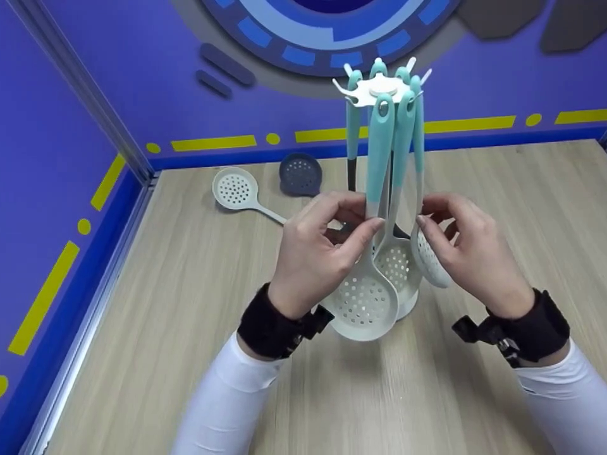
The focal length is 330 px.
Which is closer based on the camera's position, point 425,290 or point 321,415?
point 321,415

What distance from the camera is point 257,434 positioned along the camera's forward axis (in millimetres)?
510

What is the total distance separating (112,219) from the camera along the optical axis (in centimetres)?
83.1

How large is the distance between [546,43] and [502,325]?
601mm

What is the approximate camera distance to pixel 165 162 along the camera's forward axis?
0.922 metres

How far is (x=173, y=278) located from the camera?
70.6 cm

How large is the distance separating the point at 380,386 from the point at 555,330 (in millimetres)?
275

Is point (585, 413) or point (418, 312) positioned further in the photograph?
point (418, 312)

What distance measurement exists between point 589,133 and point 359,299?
784 millimetres

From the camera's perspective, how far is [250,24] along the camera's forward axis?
645mm

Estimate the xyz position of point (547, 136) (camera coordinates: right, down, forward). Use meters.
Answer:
(0.611, -0.229, 0.796)

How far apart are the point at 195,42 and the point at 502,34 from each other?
603 mm

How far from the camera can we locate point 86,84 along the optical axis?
728mm

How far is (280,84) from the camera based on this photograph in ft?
2.394

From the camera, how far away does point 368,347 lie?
56.4 cm

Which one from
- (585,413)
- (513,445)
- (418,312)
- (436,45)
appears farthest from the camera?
(436,45)

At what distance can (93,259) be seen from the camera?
77.0 centimetres

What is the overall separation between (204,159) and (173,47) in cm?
28.4

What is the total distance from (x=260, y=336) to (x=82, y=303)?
58.4cm

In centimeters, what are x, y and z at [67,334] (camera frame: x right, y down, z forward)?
(-47.0, 21.4, 70.6)

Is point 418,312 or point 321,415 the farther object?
point 418,312

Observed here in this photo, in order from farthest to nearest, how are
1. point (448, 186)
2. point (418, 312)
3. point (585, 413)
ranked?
1. point (448, 186)
2. point (418, 312)
3. point (585, 413)

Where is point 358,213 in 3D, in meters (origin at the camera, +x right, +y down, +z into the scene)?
(0.062, -0.016, 0.368)
